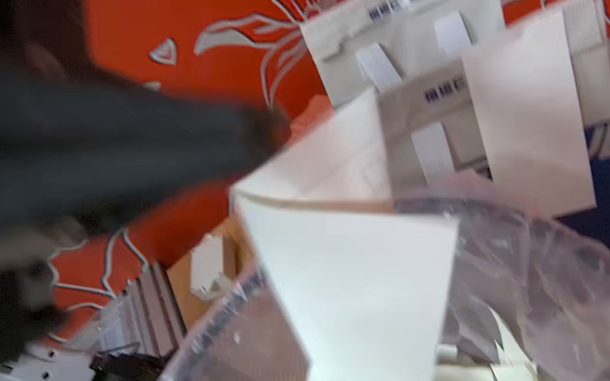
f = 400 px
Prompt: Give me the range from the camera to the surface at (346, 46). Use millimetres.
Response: Around 414 mm.

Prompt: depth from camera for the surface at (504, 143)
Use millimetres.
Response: I'd say 284 mm.

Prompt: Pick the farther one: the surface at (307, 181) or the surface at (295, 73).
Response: The surface at (295, 73), I'd say.

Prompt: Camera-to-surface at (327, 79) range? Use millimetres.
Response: 435 mm.

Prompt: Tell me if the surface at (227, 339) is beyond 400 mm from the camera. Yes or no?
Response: No.

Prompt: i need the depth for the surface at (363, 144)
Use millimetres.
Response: It's 69 mm away.

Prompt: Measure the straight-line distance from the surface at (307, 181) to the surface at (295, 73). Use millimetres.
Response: My estimate is 733 mm.

